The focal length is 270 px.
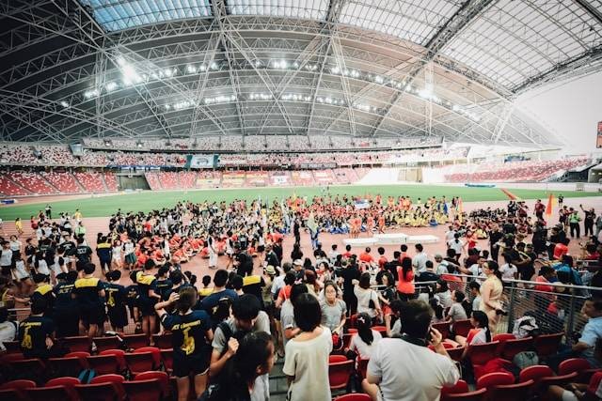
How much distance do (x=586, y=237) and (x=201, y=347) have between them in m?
20.4

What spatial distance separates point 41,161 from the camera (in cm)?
4544

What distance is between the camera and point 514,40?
29.9 metres

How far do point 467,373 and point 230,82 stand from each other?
44897 millimetres

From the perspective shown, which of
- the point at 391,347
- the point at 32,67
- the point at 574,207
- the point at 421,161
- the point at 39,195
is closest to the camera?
the point at 391,347

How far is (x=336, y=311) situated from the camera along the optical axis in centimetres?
406

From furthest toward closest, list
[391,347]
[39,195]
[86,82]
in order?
[39,195], [86,82], [391,347]

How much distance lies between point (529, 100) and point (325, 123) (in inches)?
1324

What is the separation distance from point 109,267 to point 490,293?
13.4 metres

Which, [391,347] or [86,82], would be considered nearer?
[391,347]

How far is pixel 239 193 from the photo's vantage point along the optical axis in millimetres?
46031

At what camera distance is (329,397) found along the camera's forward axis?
7.45 ft

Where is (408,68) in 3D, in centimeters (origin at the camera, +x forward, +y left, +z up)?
(3850, -1530, 1885)

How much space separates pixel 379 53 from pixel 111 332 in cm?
4098

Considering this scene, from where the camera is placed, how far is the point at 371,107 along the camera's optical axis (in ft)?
168

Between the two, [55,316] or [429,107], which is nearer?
[55,316]

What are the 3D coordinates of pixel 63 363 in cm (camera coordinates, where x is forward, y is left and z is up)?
(396, 347, -239)

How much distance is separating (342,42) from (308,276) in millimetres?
37243

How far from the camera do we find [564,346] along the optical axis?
4.24 m

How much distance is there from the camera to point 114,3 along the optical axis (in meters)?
24.7

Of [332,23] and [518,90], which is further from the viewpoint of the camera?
[518,90]

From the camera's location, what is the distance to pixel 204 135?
6059 centimetres

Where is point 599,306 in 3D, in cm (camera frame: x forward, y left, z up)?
(340, -375, -133)
